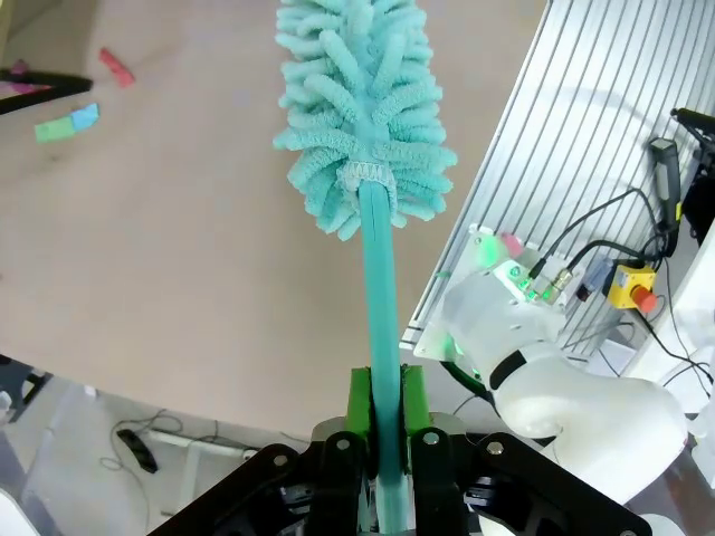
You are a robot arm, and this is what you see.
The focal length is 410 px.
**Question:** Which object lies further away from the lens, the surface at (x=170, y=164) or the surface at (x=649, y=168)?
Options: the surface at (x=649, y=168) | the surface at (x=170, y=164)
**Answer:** the surface at (x=649, y=168)

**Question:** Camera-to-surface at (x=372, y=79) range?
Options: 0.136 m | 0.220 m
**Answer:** 0.136 m

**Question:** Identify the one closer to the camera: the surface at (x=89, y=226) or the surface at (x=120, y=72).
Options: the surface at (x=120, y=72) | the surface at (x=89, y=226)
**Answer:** the surface at (x=120, y=72)

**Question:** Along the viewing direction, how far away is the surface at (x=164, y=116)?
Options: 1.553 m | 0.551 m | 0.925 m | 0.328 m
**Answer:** 0.328 m

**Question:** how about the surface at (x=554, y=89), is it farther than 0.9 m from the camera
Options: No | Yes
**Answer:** No

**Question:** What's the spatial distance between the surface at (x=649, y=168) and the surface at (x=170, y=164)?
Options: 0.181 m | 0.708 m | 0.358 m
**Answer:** 0.708 m

